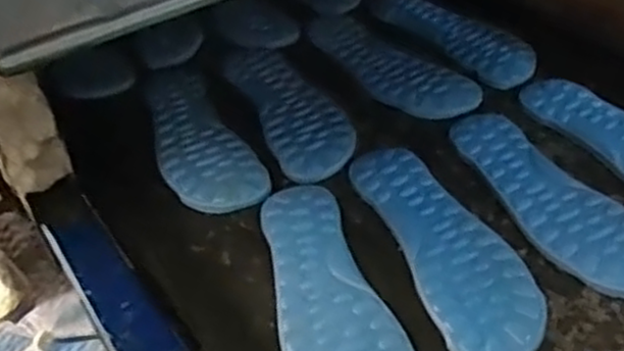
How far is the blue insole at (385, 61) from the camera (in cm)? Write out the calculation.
Edge pixels: (307, 28), (470, 112)
True span ≈ 20.1 cm
Span in the image = √((470 - 307)² + (112 - 28)²) = 183 px
Focal length ≈ 740 px
Distance = focal length · true span / span in the image = 740 · 20.1 / 183 = 81.3 cm
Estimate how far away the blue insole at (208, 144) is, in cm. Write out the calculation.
Edge pixels: (154, 74), (249, 207)
True span ≈ 16.4 cm
Span in the image = √((249 - 154)² + (207 - 74)²) = 163 px
Distance = focal length · true span / span in the image = 740 · 16.4 / 163 = 74.5 cm
